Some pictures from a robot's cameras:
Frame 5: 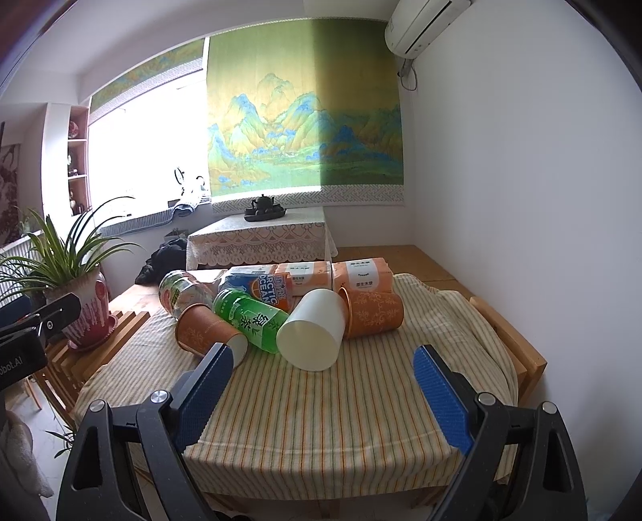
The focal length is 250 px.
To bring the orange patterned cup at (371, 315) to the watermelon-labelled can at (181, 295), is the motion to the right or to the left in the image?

left

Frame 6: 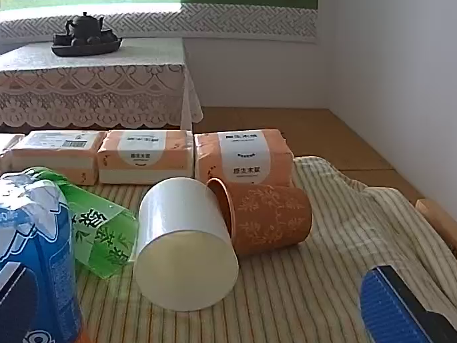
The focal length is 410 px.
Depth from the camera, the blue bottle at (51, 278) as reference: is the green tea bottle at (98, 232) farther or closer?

farther

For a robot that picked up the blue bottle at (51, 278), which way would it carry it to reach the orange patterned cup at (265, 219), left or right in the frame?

right

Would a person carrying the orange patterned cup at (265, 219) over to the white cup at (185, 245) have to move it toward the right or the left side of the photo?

left

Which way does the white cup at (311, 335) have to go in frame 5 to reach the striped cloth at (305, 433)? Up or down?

down

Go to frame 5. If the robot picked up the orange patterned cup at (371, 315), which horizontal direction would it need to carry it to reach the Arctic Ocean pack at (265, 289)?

left

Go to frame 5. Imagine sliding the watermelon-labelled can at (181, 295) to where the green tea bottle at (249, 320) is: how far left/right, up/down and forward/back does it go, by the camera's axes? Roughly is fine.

right: 126 millimetres, down: 29 millimetres, back: 34 millimetres

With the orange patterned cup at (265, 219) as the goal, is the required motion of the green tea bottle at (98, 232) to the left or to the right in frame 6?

right

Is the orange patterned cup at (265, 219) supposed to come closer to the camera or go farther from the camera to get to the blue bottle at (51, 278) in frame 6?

closer

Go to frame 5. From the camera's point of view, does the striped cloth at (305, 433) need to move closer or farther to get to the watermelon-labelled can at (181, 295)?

farther

